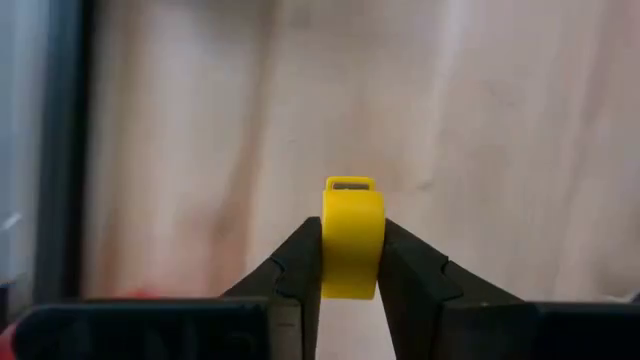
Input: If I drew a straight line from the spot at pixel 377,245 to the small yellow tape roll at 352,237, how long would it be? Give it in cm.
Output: 0.8cm
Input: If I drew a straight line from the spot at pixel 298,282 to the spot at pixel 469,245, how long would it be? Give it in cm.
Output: 12.6cm
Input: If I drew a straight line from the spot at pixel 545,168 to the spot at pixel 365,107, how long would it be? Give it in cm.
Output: 9.2cm
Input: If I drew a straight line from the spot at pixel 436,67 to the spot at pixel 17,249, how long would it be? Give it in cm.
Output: 24.4cm
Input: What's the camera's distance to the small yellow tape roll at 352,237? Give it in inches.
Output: 3.5in
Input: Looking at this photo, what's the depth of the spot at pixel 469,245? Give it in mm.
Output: 162mm
